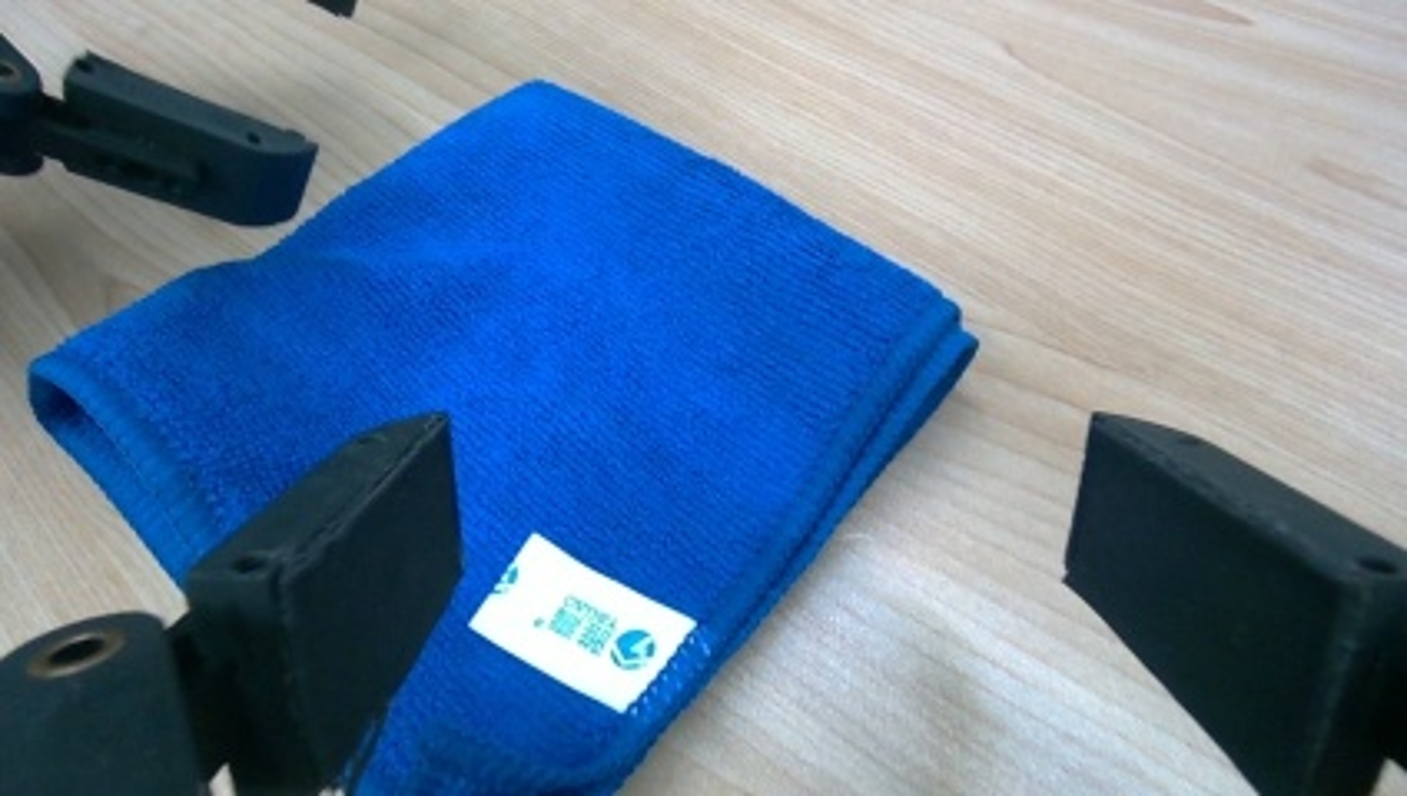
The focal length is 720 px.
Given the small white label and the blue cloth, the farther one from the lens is the blue cloth.
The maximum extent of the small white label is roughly 34 millimeters.
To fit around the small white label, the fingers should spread 19 millimeters.
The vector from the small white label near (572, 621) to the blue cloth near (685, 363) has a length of 58 millimeters.
